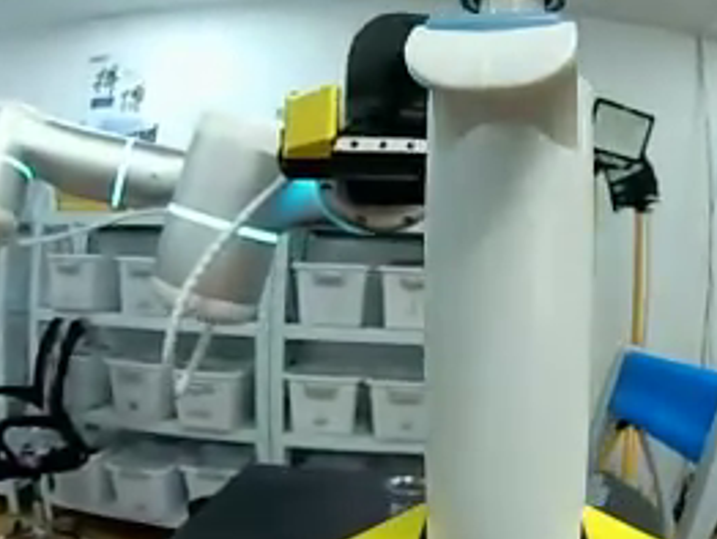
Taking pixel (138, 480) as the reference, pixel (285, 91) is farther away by 63 cm.
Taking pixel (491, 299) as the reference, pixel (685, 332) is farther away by 241 cm.
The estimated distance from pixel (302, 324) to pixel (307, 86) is 127 cm.
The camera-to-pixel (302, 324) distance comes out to 221 cm.
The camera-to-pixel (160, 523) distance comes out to 220 cm.
